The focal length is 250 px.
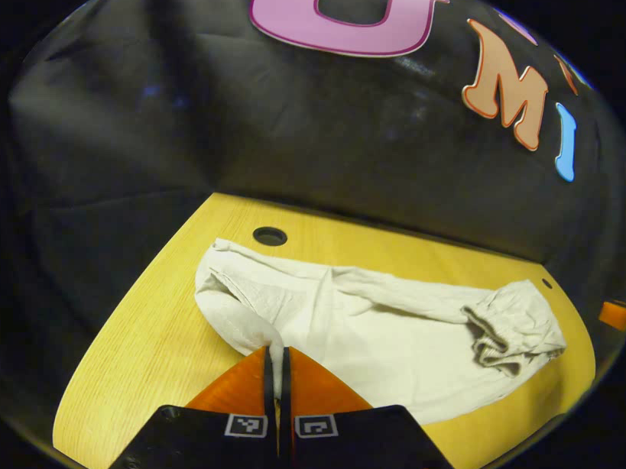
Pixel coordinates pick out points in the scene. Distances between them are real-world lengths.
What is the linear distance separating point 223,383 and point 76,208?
0.463 meters

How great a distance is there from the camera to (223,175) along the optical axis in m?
0.420

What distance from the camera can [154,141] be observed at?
0.322 meters

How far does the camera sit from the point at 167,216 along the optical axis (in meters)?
0.419

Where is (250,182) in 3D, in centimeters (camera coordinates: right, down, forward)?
(-11.5, -11.0, 43.6)

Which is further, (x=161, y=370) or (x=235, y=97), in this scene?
(x=235, y=97)

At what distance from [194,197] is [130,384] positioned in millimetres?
390

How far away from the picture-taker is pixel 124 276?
418 mm

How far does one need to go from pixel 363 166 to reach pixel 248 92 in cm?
23.8

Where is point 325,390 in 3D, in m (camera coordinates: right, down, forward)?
(0.009, 0.082, 0.092)

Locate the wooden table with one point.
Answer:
(151,348)

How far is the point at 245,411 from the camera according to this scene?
7.1cm

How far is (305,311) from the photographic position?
227 millimetres

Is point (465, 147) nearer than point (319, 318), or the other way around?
point (319, 318)

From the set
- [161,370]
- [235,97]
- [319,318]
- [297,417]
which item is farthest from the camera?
[235,97]

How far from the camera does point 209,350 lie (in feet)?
0.585

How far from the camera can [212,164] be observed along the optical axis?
401 millimetres

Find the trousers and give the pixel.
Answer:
[374,333]

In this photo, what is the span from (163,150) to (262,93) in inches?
7.92
